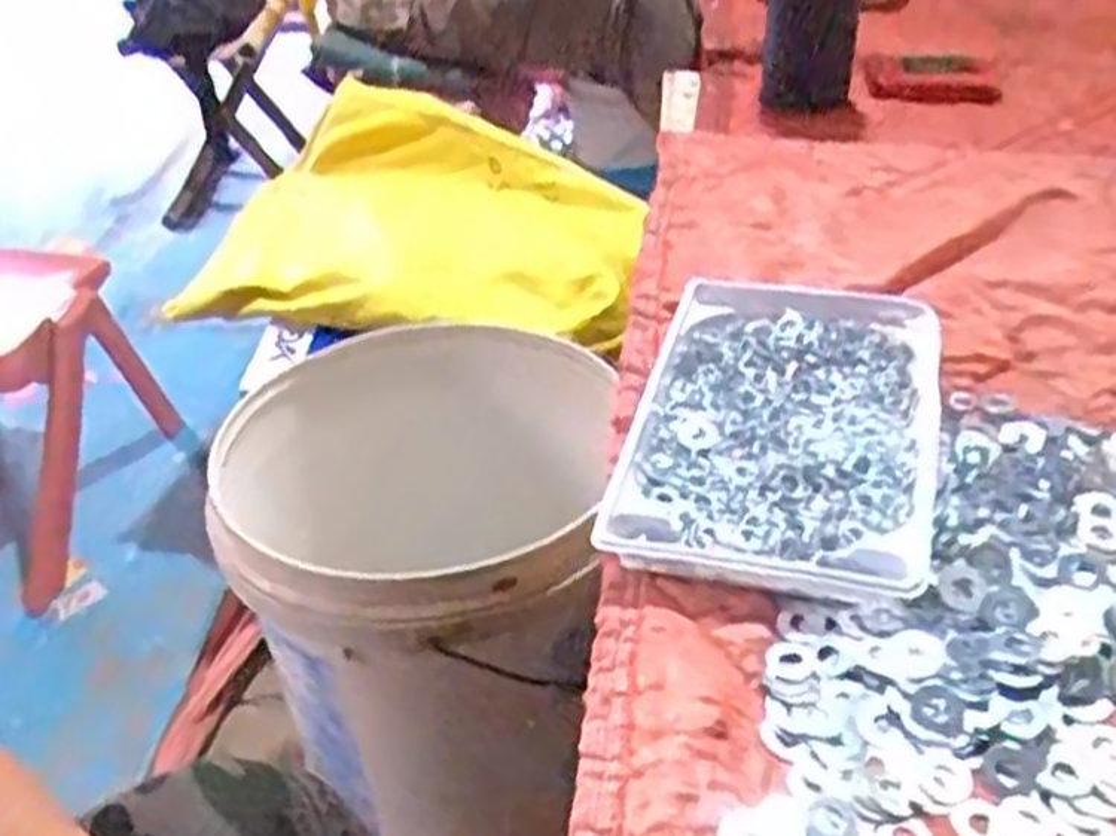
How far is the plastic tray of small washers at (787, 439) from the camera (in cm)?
61.1
